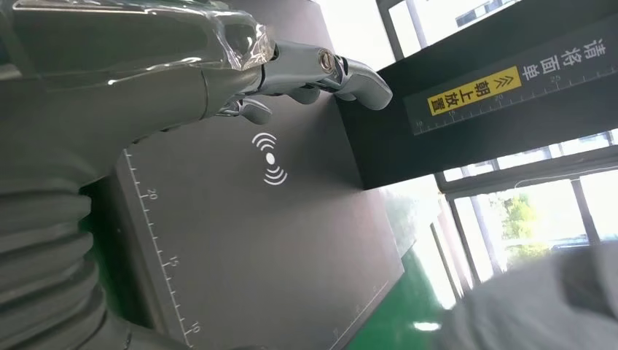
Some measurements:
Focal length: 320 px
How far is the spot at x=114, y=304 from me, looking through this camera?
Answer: 0.201 m.
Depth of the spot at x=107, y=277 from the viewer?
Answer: 0.202 m.
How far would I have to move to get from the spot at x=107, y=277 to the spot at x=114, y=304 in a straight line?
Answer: 0.018 m.
